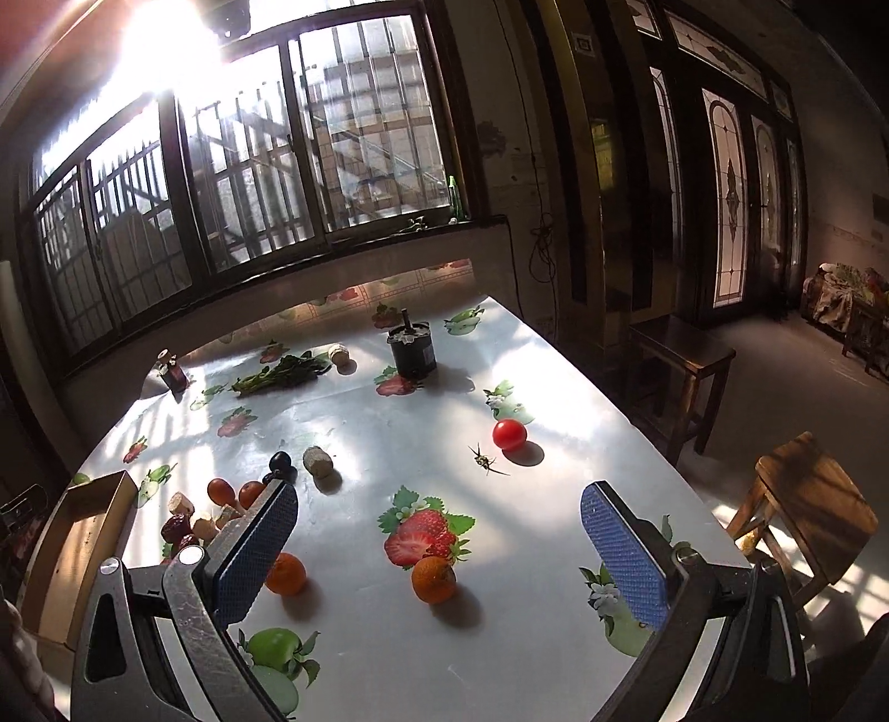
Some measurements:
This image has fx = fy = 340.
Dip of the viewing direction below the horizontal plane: 27 degrees
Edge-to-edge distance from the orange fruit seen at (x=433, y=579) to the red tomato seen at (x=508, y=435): 5.1 inches
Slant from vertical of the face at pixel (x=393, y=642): 90 degrees
